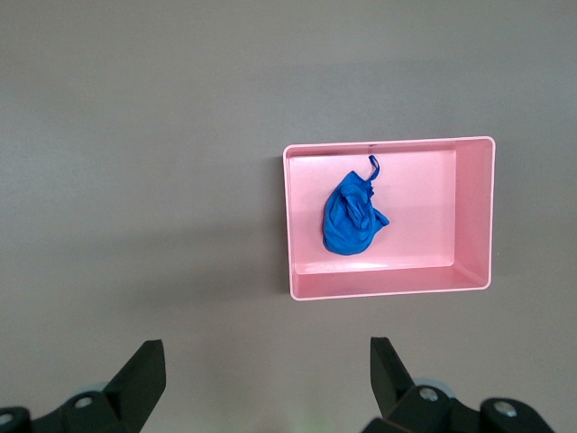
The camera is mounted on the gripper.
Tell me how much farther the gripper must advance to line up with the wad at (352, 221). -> 0.423 m
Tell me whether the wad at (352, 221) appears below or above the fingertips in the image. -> above
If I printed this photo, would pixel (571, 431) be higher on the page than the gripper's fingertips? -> no
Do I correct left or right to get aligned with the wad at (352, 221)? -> right
